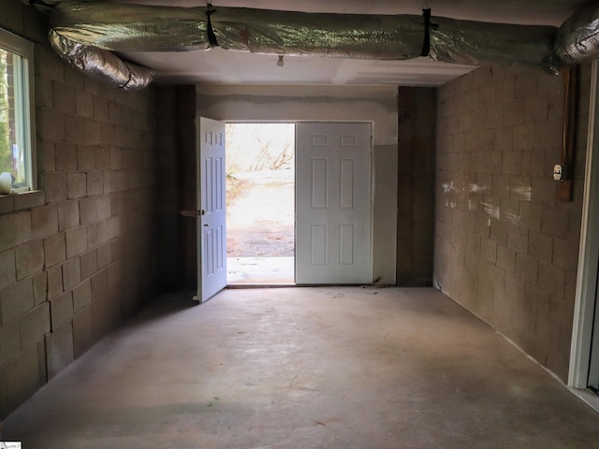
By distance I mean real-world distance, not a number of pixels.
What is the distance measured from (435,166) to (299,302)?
2.39 metres

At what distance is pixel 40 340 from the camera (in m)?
3.47

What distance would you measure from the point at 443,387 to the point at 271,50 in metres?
2.46

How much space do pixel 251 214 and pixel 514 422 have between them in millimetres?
11036

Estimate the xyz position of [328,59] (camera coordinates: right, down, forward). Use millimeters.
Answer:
(255, -1477, 4742)

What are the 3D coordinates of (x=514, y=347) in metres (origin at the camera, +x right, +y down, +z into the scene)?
(1.76, 1.01, 4.34)

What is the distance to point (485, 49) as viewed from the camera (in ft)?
10.5

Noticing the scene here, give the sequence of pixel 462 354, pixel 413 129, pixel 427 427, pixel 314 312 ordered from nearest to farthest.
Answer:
pixel 427 427
pixel 462 354
pixel 314 312
pixel 413 129

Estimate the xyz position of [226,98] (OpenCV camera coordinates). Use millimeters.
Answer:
(-862, -1495, 6301)

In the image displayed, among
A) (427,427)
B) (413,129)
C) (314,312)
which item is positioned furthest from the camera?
(413,129)

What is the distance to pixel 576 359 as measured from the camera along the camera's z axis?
138 inches

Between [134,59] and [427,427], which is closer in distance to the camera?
[427,427]

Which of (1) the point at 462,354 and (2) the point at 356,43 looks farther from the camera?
(1) the point at 462,354

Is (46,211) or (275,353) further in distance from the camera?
(275,353)

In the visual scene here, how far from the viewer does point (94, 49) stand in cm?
383

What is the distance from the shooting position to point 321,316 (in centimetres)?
523

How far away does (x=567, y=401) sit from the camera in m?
3.36

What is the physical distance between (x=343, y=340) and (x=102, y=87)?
2.99 metres

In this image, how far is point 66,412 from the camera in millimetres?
3160

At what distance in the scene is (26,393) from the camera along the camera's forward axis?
10.8ft

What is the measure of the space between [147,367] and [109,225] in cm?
145

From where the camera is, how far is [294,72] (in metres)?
5.43

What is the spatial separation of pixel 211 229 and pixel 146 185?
0.87 meters
